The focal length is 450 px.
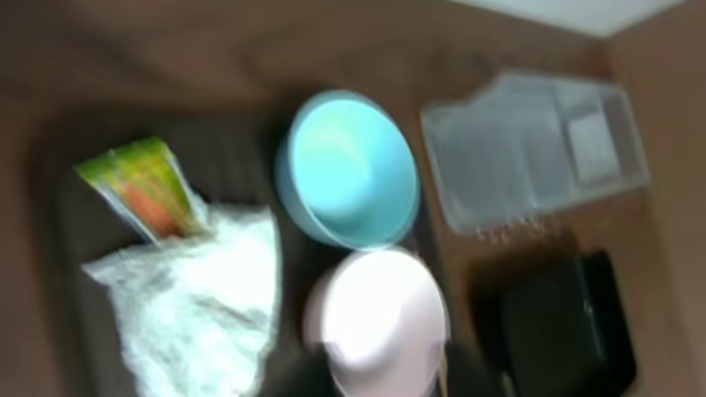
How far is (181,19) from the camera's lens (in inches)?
13.36

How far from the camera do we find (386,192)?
380 millimetres

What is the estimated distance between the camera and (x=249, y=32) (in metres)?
0.37

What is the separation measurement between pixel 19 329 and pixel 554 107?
2.149 feet

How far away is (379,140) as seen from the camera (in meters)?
0.37

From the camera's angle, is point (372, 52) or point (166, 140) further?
point (372, 52)

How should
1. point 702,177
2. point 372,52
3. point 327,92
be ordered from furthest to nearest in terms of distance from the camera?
point 702,177 → point 372,52 → point 327,92

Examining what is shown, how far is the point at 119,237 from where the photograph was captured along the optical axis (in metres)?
0.28

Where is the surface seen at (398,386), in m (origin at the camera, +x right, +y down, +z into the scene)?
(0.035, 0.144, 0.334)

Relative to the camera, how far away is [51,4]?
0.29 meters

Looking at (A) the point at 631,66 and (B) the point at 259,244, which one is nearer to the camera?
(B) the point at 259,244

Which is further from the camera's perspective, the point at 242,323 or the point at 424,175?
the point at 424,175

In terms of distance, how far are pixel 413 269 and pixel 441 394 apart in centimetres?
14.0

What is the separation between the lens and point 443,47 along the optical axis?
1.731 ft

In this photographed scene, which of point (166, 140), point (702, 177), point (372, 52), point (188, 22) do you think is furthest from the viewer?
point (702, 177)

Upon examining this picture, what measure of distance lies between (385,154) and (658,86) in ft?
2.36

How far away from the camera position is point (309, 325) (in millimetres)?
320

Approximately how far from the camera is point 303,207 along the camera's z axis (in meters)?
0.31

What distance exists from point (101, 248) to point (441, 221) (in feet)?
0.99

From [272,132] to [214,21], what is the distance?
0.10m

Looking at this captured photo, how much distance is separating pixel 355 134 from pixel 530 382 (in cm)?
34.5

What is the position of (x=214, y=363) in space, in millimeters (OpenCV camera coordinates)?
(-83, 99, 269)

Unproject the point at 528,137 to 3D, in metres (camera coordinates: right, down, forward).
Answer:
(0.240, -0.083, 0.591)
